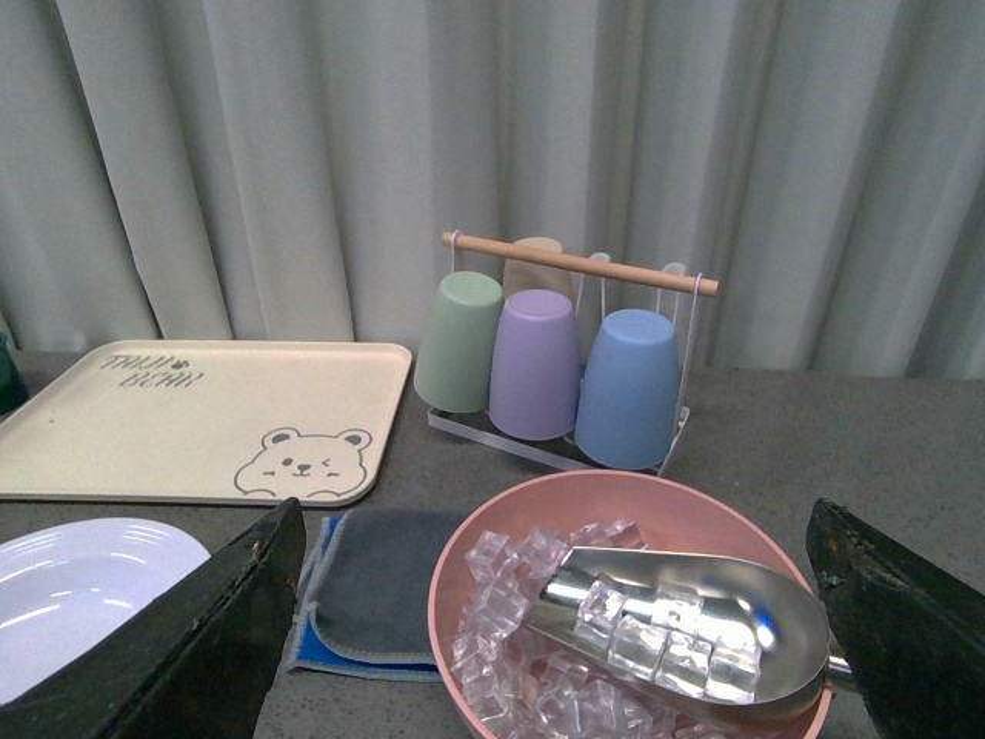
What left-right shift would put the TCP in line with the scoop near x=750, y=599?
About 12.2 centimeters right.
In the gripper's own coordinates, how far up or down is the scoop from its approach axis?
Around 18.3 centimeters down, I think.
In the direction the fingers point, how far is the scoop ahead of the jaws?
13.5 centimeters in the pointing direction.
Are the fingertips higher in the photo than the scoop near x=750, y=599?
Yes.
